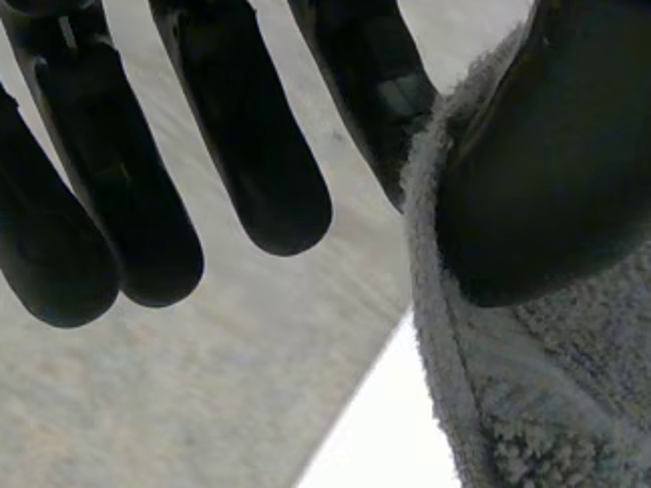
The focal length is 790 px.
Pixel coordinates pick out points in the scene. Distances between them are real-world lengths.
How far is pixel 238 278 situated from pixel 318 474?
0.597 ft

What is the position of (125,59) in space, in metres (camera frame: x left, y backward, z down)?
(0.172, -0.682, -0.158)

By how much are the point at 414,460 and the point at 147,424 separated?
231 millimetres

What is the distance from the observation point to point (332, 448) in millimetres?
661

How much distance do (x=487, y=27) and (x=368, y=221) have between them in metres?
0.257

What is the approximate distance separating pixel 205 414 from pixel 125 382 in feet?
0.240

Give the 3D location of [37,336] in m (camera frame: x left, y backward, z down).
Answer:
(0.229, -0.611, 0.073)

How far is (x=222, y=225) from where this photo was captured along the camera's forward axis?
0.689 metres

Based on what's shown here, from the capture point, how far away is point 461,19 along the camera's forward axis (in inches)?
32.72

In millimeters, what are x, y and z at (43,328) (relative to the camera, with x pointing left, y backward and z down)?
(224, -613, 67)

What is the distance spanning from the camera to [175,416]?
0.643 meters

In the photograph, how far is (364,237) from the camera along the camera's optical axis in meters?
0.743

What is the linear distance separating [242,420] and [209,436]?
0.102 feet

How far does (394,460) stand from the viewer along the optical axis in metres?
0.554

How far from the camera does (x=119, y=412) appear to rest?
2.052 feet

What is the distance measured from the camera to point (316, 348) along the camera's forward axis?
0.704 m

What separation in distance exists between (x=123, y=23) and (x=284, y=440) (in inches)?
15.22

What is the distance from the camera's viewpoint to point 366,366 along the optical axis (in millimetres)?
720
